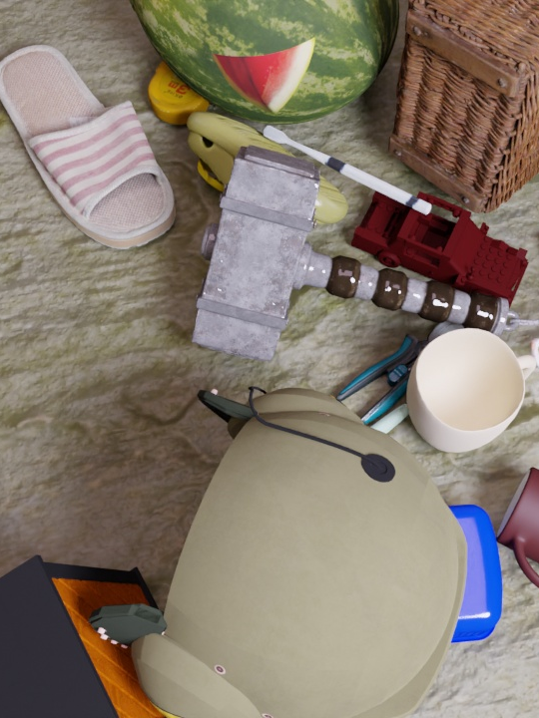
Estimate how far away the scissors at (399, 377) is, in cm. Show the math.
Edge pixels: (336, 398), (461, 326)
True span across the view ~ 13.7 cm
Span in the image = sqrt((461 - 336)**2 + (398 - 326)**2) = 144 px
Focal length ~ 920 px
Distance from the camera = focal length * true span / span in the image = 920 * 13.7 / 144 = 87.5 cm
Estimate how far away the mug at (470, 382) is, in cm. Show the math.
Edge pixels: (406, 389), (525, 389)
True span across the view ~ 10.6 cm
Span in the image = 525 - 406 = 119 px
Distance from the camera = focal length * true span / span in the image = 920 * 10.6 / 119 = 81.9 cm
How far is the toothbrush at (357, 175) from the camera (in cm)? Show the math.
Edge pixels: (263, 128), (430, 211)
True span across the view ~ 18.1 cm
Span in the image = sqrt((430 - 263)**2 + (211 - 128)**2) = 186 px
Distance from the camera = focal length * true span / span in the image = 920 * 18.1 / 186 = 89.5 cm
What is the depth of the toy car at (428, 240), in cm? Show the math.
Edge pixels: (364, 215), (526, 267)
True span across the view ~ 16.7 cm
Span in the image = sqrt((526 - 364)**2 + (267 - 215)**2) = 170 px
Distance from the camera = focal length * true span / span in the image = 920 * 16.7 / 170 = 90.4 cm
